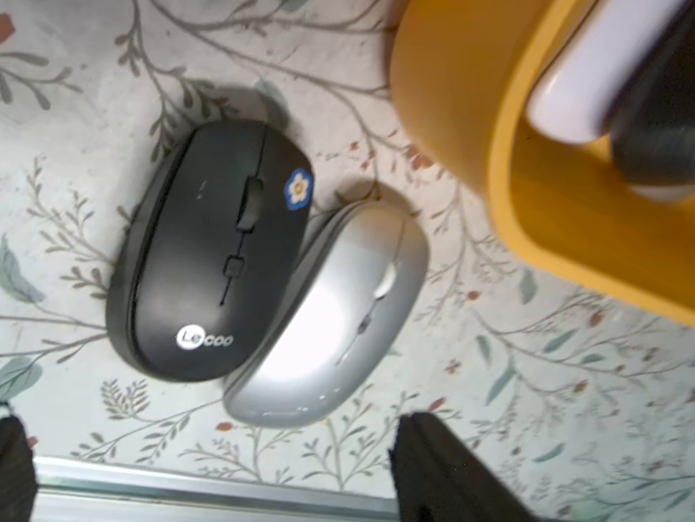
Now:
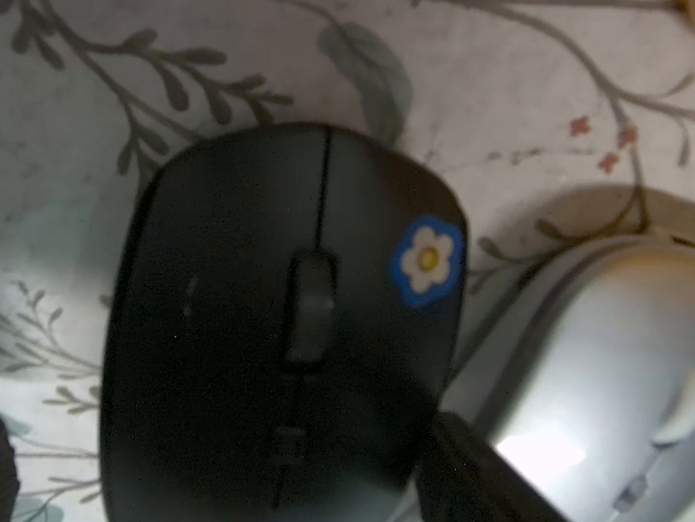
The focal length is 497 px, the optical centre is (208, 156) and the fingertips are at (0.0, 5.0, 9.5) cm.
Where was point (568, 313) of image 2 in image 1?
[342, 231]
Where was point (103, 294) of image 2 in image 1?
[120, 204]
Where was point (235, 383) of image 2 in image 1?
[208, 232]
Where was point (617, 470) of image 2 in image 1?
[358, 309]
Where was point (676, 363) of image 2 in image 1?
[383, 256]
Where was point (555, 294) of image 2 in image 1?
[338, 223]
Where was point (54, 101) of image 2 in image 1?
[129, 92]
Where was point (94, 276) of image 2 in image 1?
[120, 193]
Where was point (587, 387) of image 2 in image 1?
[348, 265]
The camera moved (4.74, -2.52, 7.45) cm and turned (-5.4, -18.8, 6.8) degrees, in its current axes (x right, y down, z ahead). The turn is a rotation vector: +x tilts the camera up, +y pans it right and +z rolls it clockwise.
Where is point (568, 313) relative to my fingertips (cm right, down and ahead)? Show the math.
In image 1: (342, 231)
Lens distortion: small
Corrected for the turn = (342, 231) rotated by (5.4, 18.8, -6.8) degrees = (546, 162)
Shift in y = 162 - 313 = -151 px
Pixels from centre = 162 - 156 = 6 px
Depth = (focal length × move down - pixels from centre × move ahead) / shift = (497 × (-2.52) - 6 × 7.45) / (-151) = (-1252.44 - 44.7) / (-151) = -1297.14 / (-151) = 8.6 cm
Right of the camera ≈ 6.2 cm
Down from the camera ≈ 2.5 cm
Offset = (right, down, depth) - fingertips = (6.2, 2.5, 8.6) - (0.0, 5.0, 9.5) = (6.2, -2.5, -0.9) cm
Between the fingers? no
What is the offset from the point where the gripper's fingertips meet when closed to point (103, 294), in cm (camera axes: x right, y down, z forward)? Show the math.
In image 1: (120, 204)
Lens distortion: small
Corrected for the turn = (120, 204) rotated by (5.4, 18.8, -6.8) degrees = (288, 157)
Shift in x = 288 - 103 = 185 px
Pixels from centre = 288 - 208 = 80 px
Depth = (focal length × move right - pixels from centre × move ahead) / shift = (497 × 4.74 - 80 × 7.45) / 185 = (2355.78 - 596) / 185 = 1759.78 / 185 = 9.5 cm
Right of the camera = (x - centre x) × depth / focal length = (103 - 208) × 9.5 / 497 = -2.0 cm
Down from the camera = (y - centre y) × depth / focal length = (294 - 156) × 9.5 / 497 = 2.6 cm
Offset = (right, down, depth) - fingertips = (-2.0, 2.6, 9.5) - (0.0, 5.0, 9.5) = (-2.0, -2.4, 0.0) cm
Between the fingers? no
